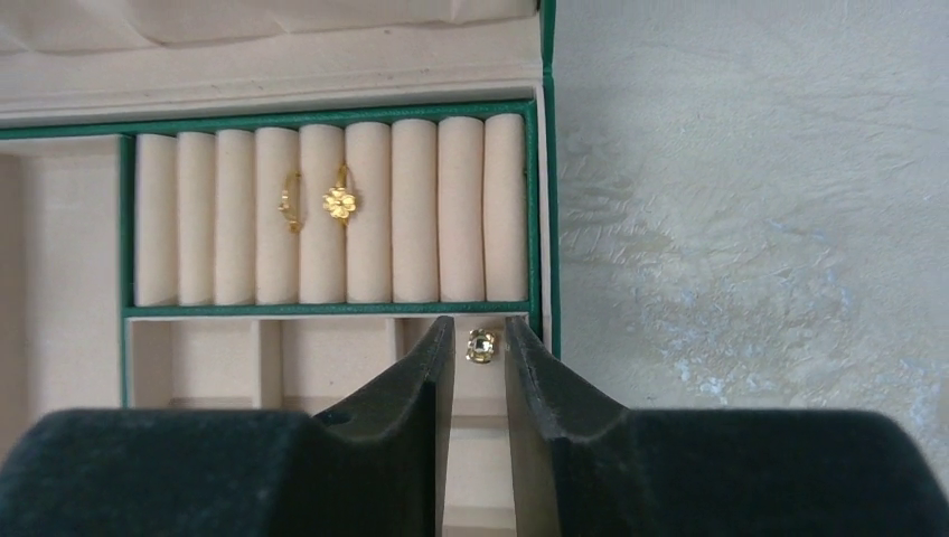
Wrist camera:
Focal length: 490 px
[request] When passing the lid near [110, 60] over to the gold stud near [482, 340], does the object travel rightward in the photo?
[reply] yes
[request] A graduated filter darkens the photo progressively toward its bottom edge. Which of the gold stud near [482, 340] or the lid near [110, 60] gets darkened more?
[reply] the gold stud
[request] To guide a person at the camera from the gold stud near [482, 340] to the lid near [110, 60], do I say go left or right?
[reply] left
